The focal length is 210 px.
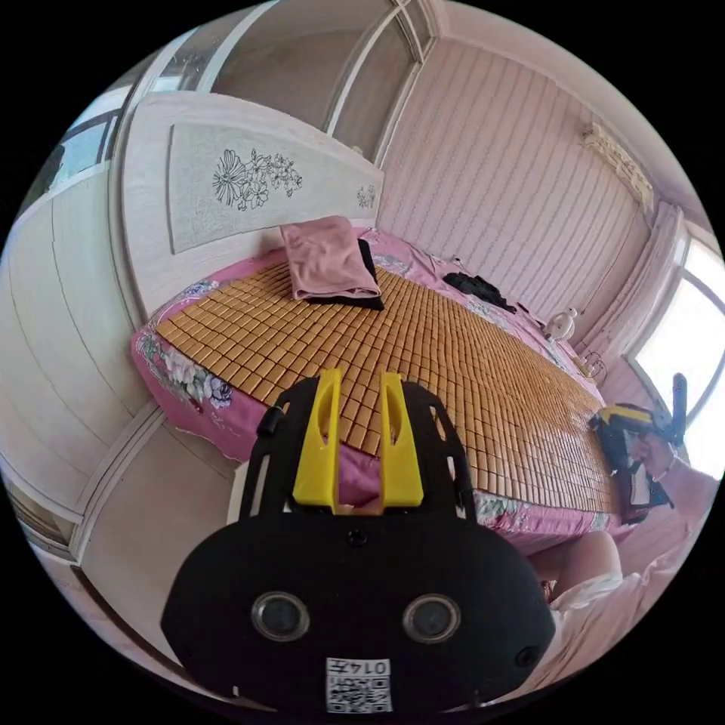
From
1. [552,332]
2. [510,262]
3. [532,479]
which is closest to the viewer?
[532,479]

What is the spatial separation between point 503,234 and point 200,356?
2.856m

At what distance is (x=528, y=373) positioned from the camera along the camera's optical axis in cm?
89.4

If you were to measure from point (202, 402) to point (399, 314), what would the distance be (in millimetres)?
732

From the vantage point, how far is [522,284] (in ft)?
6.839

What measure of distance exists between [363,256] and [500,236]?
2.106 m

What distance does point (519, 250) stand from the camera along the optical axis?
185.0 cm

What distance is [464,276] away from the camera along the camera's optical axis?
5.461ft

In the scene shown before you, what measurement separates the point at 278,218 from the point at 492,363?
118.2 centimetres

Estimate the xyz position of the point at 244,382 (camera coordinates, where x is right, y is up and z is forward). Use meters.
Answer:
(-0.264, -0.027, 0.425)

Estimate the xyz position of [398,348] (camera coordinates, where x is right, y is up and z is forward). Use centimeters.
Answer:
(10.8, 6.9, 66.7)

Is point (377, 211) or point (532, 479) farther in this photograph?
point (377, 211)

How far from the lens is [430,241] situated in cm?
218.7

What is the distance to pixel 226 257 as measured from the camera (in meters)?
0.668

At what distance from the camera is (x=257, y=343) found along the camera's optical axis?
507mm

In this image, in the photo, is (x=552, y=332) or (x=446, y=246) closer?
(x=552, y=332)

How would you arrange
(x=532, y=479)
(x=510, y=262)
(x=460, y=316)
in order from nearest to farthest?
(x=532, y=479), (x=460, y=316), (x=510, y=262)

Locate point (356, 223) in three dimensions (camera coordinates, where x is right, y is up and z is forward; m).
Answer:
(-0.076, 1.347, 1.682)

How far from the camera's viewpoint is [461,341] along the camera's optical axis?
843mm

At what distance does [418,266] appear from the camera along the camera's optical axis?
1.514 m

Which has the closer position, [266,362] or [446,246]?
[266,362]

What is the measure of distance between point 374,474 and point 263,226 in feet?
3.420

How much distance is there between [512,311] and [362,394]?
1.882 metres
